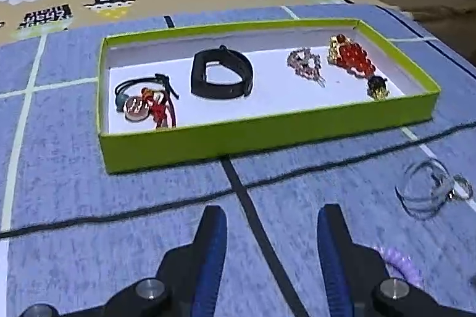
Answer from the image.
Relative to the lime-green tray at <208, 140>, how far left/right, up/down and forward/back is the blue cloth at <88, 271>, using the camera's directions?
2.3 in left / 2.7 in down / 2.8 in back
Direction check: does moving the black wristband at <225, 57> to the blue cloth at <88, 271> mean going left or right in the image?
left
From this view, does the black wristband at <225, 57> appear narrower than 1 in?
nope
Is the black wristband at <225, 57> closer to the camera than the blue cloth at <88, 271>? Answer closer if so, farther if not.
farther
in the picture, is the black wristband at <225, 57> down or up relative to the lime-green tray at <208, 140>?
up
